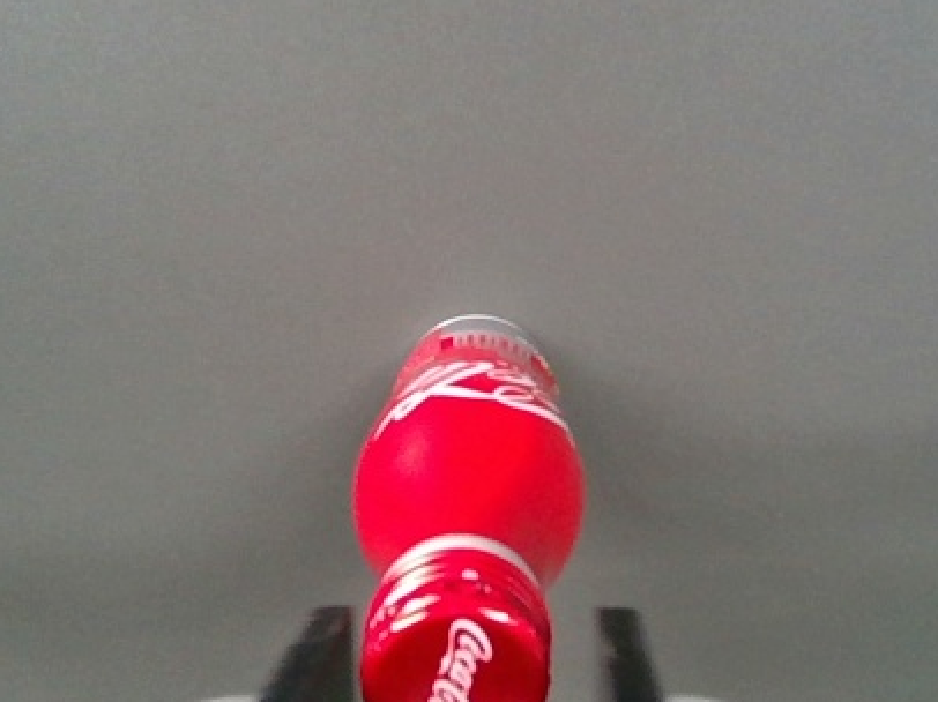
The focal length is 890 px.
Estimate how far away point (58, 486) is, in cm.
30.6
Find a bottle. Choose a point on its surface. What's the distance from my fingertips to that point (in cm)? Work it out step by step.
Where the fingertips would meet: at (462, 653), depth: about 15.5 cm
Bottle: at (470, 486), depth: about 16.6 cm
Forward = object depth - fingertip depth = 16.6 - 15.5 = 1.1 cm
Right of the fingertips: about 0.1 cm
Down from the fingertips: about -2.8 cm
Total distance = sqrt(forward^2 + right^2 + down^2) = sqrt(1.1^2 + 0.1^2 + (-2.8)^2) = 3.0 cm
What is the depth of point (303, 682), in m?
0.130
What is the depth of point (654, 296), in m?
0.304
